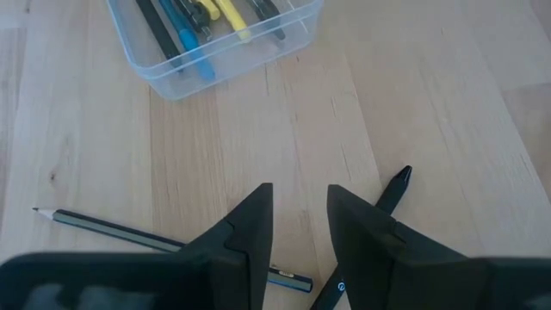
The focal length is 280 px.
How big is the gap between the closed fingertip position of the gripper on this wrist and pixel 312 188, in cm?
6.1

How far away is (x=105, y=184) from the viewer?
17.4 centimetres

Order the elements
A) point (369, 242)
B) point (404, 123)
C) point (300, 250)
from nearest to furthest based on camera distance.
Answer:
point (369, 242), point (300, 250), point (404, 123)

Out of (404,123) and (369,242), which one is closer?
(369,242)

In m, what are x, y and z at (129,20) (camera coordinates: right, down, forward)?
(-0.113, -0.105, 0.215)

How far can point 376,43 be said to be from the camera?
19.9cm

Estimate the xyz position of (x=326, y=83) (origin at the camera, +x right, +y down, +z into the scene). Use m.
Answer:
(0.035, -0.049, 0.190)

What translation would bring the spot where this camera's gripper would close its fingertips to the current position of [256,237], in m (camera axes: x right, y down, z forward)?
(-0.015, 0.001, -0.042)

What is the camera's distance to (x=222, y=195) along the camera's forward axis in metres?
0.170

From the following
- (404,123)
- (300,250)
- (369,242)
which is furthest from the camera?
(404,123)

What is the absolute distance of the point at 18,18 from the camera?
0.720ft

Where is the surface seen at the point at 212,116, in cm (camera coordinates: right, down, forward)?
(-4.2, -2.6, 18.6)

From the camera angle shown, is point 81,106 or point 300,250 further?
point 81,106

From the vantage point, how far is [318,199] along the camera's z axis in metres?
0.166

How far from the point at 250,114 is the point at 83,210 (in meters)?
0.119

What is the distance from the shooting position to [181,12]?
207 millimetres

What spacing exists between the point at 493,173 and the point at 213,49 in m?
0.186

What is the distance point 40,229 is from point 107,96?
93mm

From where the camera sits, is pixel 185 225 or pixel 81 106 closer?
pixel 185 225

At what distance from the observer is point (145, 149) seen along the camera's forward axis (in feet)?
0.592

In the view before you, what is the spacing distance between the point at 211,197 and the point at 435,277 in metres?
0.140

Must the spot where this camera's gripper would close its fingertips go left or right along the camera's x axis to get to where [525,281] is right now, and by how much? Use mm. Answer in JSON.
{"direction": "right", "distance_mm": 21}

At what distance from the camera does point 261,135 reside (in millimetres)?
180

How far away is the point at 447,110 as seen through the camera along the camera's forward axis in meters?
0.181

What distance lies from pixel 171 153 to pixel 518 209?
210mm

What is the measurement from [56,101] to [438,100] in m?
0.262

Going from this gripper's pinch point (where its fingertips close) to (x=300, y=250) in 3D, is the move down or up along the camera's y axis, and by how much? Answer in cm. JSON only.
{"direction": "down", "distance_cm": 3.5}
